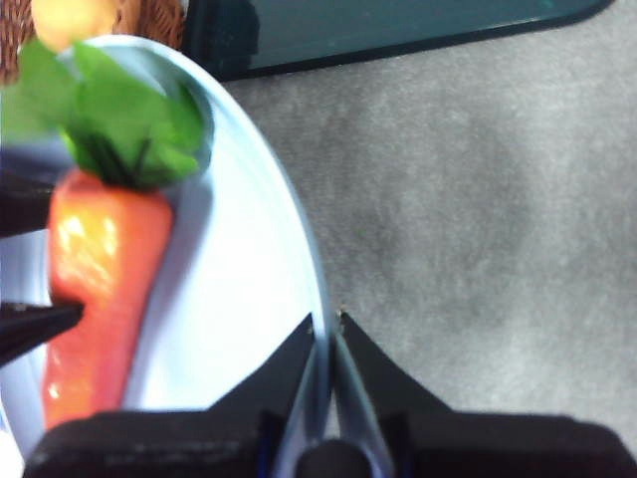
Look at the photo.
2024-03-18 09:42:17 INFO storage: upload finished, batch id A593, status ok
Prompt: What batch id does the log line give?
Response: A593

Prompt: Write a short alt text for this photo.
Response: A black gripper at the rim of a white dish with a toy carrot, on a grey surface.

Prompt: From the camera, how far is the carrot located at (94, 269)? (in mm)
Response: 162 millimeters

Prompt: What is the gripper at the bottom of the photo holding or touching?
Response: The rim of a white dish

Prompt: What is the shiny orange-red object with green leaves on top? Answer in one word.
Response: Carrot

